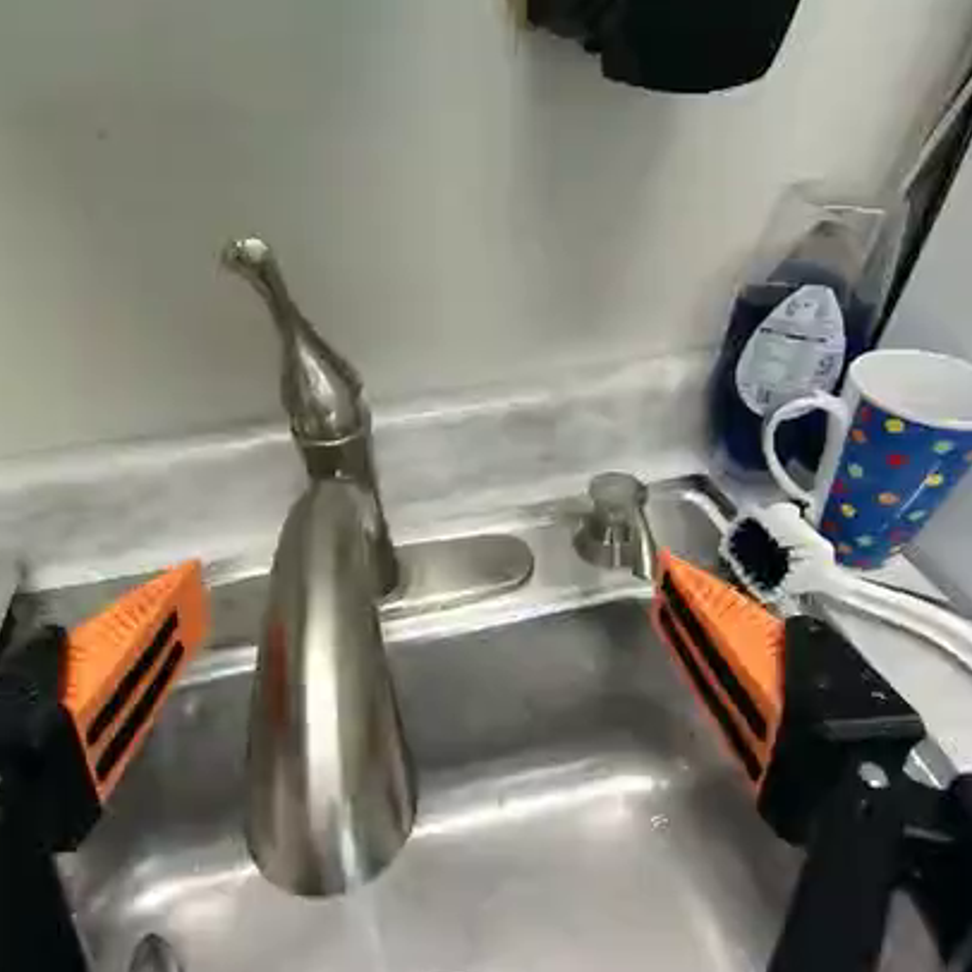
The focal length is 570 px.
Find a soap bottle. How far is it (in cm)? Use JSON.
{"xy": [800, 341], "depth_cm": 39.6}
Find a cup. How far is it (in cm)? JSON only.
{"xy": [908, 470], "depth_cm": 35.0}
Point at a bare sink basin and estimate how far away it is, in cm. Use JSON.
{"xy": [535, 851], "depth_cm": 46.0}
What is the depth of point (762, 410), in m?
0.43
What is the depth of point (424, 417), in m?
0.45
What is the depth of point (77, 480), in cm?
42.2
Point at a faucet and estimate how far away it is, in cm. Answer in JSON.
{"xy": [331, 726], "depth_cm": 16.3}
